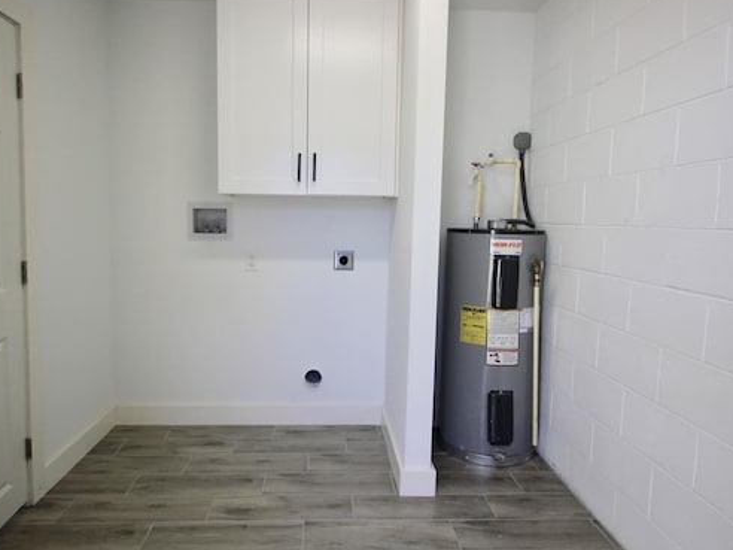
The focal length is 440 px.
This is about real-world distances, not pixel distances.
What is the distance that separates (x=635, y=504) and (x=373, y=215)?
189 cm

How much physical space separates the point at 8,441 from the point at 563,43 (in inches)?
129

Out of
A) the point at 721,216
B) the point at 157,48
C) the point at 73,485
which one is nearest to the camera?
the point at 721,216

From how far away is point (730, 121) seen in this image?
1.45 metres

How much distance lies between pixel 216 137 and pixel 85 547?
2.16m

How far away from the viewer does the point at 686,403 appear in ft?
5.28

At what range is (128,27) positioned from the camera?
98.9 inches

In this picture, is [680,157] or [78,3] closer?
[680,157]

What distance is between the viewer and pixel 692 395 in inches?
62.4

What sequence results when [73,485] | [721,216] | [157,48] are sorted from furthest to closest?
[157,48] → [73,485] → [721,216]

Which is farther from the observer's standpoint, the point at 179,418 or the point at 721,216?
the point at 179,418

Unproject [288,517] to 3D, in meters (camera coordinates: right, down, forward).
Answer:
(-0.35, 1.08, 1.94)

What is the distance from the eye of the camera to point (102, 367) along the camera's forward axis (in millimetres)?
2527

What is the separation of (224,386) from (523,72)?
8.88 feet

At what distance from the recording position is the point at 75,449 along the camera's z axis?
7.35 ft

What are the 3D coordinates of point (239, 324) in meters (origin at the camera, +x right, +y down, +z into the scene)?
(-0.82, 0.31, 2.77)

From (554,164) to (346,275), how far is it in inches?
52.8

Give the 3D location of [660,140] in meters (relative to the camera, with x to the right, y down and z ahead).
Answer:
(1.09, -0.50, 1.72)

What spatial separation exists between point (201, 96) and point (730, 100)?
8.17 ft

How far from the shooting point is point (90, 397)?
2.40 metres

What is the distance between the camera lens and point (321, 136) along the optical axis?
241 centimetres

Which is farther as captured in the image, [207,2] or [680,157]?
[207,2]

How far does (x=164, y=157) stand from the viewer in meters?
2.61
